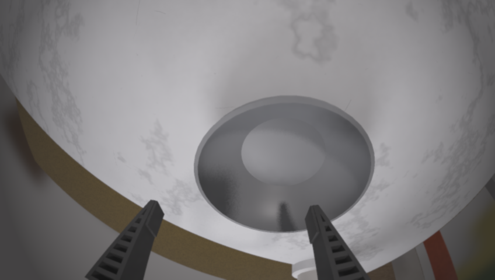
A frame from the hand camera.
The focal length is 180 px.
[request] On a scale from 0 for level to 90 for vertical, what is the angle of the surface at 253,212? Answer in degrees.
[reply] 59 deg
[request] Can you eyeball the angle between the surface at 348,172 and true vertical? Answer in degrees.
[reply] 37 deg
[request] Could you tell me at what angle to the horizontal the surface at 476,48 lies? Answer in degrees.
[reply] 0 deg
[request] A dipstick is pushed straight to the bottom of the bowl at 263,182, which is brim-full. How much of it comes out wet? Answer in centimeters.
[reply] 3.4 cm
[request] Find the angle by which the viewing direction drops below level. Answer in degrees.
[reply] 57 deg
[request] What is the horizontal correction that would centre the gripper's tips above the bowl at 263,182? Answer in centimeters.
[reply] 3.1 cm
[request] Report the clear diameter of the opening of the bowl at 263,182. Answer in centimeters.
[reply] 11.6 cm
